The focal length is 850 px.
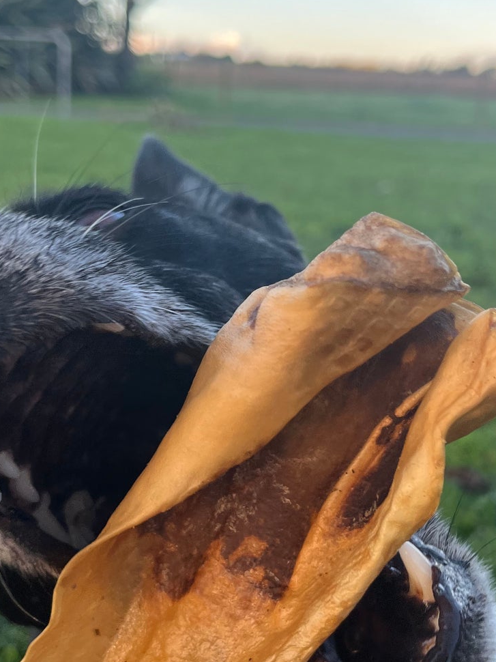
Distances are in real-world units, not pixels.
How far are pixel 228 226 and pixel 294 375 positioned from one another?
1.02 m

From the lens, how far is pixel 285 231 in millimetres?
2495

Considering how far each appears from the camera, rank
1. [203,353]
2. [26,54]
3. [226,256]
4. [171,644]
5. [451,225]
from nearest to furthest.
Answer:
1. [171,644]
2. [203,353]
3. [226,256]
4. [451,225]
5. [26,54]

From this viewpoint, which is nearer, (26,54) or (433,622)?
(433,622)

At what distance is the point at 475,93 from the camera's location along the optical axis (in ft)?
79.4

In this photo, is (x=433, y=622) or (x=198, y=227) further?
(x=198, y=227)

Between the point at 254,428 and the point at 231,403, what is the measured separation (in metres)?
0.05

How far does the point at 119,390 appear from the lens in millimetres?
1514

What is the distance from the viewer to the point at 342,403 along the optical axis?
122 cm

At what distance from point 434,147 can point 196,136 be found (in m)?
5.24

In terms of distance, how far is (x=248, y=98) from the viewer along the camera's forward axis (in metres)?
21.3

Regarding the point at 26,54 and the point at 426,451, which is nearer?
the point at 426,451

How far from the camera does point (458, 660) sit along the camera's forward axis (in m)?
1.43

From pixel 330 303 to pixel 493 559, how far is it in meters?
2.25

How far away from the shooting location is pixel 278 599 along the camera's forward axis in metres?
1.19

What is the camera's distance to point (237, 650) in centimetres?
119

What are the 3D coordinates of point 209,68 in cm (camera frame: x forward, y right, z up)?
(2074, -95, 643)

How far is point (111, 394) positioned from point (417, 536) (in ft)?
1.99

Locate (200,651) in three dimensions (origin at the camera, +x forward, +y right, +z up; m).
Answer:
(1.21, -0.07, -0.45)

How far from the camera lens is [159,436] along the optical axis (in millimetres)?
1577

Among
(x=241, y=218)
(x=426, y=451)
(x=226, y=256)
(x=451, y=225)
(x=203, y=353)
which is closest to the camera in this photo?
(x=426, y=451)

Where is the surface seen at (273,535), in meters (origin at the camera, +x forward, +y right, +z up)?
(1.23, 0.04, -0.29)

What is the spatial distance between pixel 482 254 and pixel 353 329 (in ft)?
21.6
